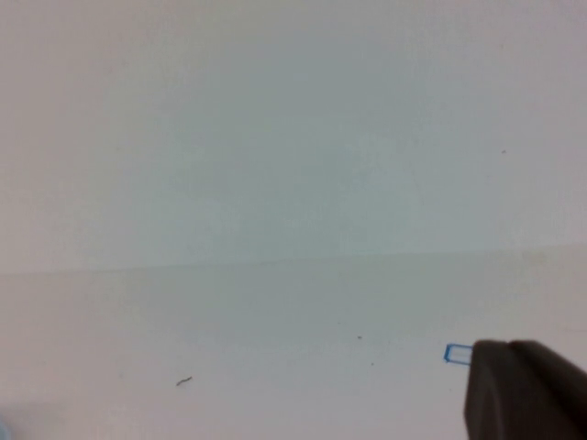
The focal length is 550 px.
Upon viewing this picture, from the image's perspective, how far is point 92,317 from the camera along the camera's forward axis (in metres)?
0.507

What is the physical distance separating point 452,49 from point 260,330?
1.008ft

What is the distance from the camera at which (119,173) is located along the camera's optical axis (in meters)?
0.561

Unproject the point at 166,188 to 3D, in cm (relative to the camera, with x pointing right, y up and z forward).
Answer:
(-12.2, 3.9, 56.7)

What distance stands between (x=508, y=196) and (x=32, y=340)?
0.472 m

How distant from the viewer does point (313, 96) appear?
528 mm

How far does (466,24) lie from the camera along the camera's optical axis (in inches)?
19.71

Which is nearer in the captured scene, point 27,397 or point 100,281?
point 27,397

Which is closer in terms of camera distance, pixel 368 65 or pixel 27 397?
pixel 27 397

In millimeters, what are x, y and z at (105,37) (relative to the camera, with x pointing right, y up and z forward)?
(-164, 172, 506)

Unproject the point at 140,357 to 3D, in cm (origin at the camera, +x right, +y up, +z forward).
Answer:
(-11.7, -10.7, 45.0)

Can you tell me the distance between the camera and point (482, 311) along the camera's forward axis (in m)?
0.481

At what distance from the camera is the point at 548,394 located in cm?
9.0

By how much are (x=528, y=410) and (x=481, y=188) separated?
511 millimetres

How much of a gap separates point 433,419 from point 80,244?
39.8 cm

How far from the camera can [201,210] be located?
0.576 m

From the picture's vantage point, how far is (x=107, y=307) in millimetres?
520

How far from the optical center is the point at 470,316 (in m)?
0.475

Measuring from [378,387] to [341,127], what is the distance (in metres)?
0.254

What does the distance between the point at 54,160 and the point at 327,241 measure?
0.287 m

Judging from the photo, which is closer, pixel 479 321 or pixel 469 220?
pixel 479 321
